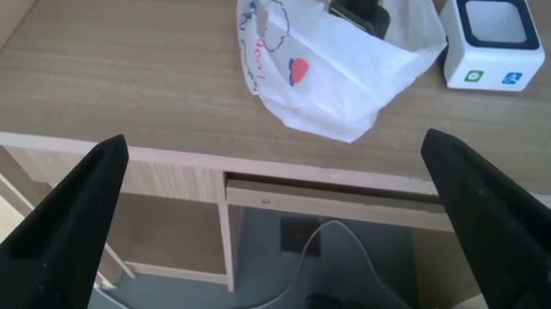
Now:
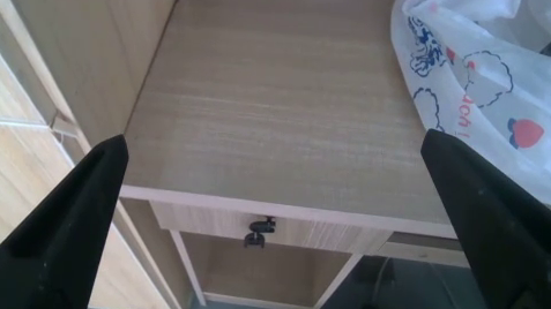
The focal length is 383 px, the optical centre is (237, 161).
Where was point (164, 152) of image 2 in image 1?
[8, 101]
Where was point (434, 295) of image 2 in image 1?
[357, 267]
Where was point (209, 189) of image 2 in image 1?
[39, 130]
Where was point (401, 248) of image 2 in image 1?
[243, 193]
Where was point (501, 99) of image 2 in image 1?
[284, 42]
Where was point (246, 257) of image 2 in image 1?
[171, 229]
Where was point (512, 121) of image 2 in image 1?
[291, 61]
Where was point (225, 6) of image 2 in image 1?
out of view
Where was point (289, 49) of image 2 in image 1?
[149, 14]
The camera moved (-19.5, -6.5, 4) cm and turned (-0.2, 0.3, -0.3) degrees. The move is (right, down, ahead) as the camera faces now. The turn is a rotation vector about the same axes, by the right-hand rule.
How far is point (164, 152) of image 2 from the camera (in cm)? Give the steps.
Match in image 1: (8, 101)
Lens distortion: small
Corrected for the turn = (8, 101) rotated by (0.2, -0.3, 0.3) degrees = (5, 98)
Parallax in x = 5 - 164 = -159 px
Pixels from centre = 5 - 237 = -232 px
Depth = (focal length × move right - pixels from centre × move ahead) / parallax = (383 × (-19.5) - (-232) × 4) / (-159) = (-7468.5 - (-928)) / (-159) = -6540.5 / (-159) = 41.1 cm
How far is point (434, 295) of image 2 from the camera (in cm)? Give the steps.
Match in image 1: (357, 267)
Lens distortion: small
Corrected for the turn = (357, 267) rotated by (0.2, -0.3, 0.3) degrees = (354, 266)
Parallax in x = 354 - 434 = -80 px
Pixels from centre = 354 - 237 = 117 px
Depth = (focal length × move right - pixels from centre × move ahead) / parallax = (383 × (-19.5) - 117 × 4) / (-80) = (-7468.5 - 468) / (-80) = -7936.5 / (-80) = 99.2 cm
